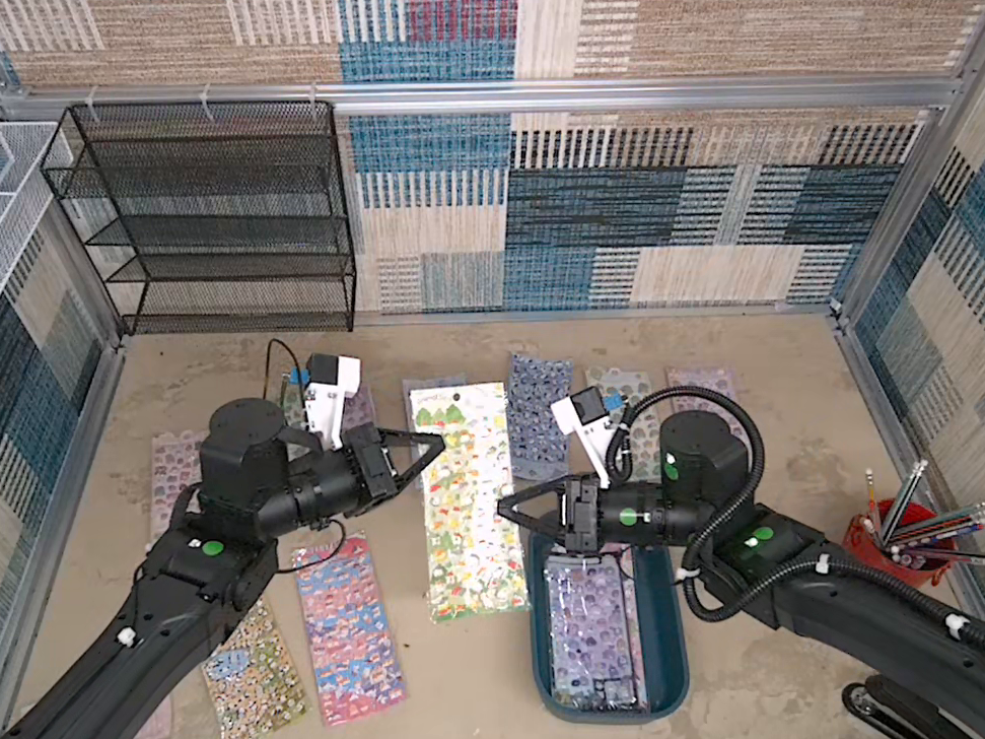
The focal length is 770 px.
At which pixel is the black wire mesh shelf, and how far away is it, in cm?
(193, 214), 112.0 cm
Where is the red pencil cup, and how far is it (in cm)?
(925, 539), 87.0 cm
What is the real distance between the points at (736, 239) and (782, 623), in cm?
73.4
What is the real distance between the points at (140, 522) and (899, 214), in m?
1.138
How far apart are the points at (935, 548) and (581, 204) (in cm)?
62.4
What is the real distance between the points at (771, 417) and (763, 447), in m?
0.514
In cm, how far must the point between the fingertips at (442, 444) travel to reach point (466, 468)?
3.6
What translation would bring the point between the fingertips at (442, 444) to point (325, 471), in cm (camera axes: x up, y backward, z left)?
-1.8, 7.6, 9.9
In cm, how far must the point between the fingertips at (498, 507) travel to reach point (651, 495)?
14.7
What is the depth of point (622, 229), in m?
1.155
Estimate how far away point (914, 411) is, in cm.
111.1
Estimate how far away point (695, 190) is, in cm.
111.1
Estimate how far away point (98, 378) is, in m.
1.221
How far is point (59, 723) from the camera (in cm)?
45.5
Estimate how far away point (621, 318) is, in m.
1.255
